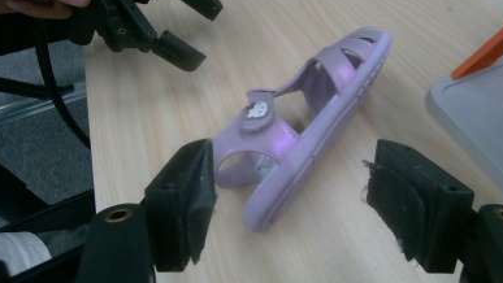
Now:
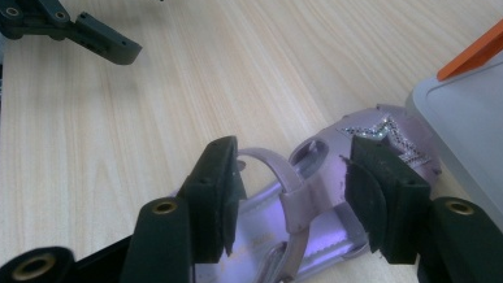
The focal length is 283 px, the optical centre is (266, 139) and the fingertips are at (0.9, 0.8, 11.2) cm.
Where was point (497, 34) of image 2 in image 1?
[500, 39]
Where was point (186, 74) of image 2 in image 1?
[237, 80]
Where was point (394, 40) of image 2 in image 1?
[411, 49]
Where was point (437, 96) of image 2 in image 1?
[452, 93]
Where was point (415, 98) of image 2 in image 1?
[434, 94]
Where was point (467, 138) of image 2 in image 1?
[480, 126]
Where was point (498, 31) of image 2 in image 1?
[501, 37]
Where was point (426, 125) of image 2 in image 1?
[445, 117]
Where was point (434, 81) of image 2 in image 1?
[449, 80]
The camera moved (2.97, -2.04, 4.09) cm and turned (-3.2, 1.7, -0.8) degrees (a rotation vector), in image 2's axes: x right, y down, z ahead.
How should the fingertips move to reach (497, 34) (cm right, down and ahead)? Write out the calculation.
Match in image 1: (500, 39)
Lens distortion: small
Corrected for the turn = (500, 39) rotated by (3.2, -1.7, 0.8) degrees = (492, 27)
Parallax in y = 27 - 34 = -7 px, too small to triangulate
Estimated depth ≈ 17.8 cm
Right of the camera ≈ 14.7 cm
Down from the camera ≈ -6.7 cm
From the fingertips = (right, down, depth) - fingertips = (14.7, -6.7, 17.8) - (0.9, 0.8, 11.2) = (13.8, -7.5, 6.6) cm
Would closing now pinch that exact spot? no
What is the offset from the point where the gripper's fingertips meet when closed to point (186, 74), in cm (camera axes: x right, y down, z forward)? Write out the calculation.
Match in image 1: (237, 80)
Lens distortion: small
Corrected for the turn = (237, 80) rotated by (3.2, -1.7, 0.8) degrees = (229, 63)
Parallax in x = 229 - 186 = 43 px
Pixels from centre = 229 - 266 = -37 px
Depth = (focal length · move right - pixels from centre · move ahead) / parallax = (283 · 2.97 - (-37) · 4.09) / 43 = (840.51 - (-151.33)) / 43 = 991.84 / 43 = 23.1 cm
Right of the camera = (x - centre x) · depth / focal length = (186 - 266) · 23.1 / 283 = -6.5 cm
Down from the camera = (y - centre y) · depth / focal length = (74 - 139) · 23.1 / 283 = -5.3 cm
From the fingertips = (right, down, depth) - fingertips = (-6.5, -5.3, 23.1) - (0.9, 0.8, 11.2) = (-7.4, -6.1, 11.9) cm
Would closing now pinch that exact spot? no
